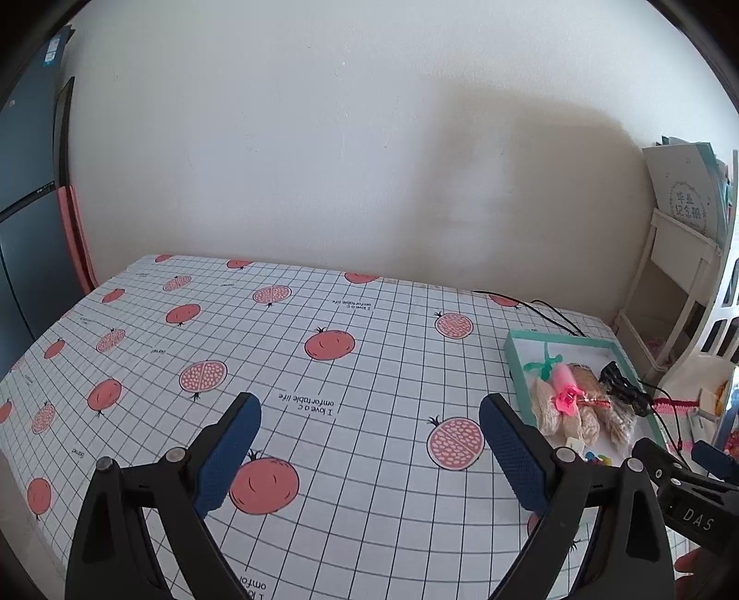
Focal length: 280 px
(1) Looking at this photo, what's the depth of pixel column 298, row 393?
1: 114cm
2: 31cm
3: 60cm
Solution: 2
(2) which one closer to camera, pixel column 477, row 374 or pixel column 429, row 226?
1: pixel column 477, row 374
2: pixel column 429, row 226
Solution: 1
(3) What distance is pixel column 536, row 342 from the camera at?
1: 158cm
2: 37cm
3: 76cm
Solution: 2
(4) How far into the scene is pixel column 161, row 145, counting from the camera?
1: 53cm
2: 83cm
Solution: 1
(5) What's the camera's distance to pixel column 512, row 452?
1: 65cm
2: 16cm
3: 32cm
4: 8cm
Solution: 4
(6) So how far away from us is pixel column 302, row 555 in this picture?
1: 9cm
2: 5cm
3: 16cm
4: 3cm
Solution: 3
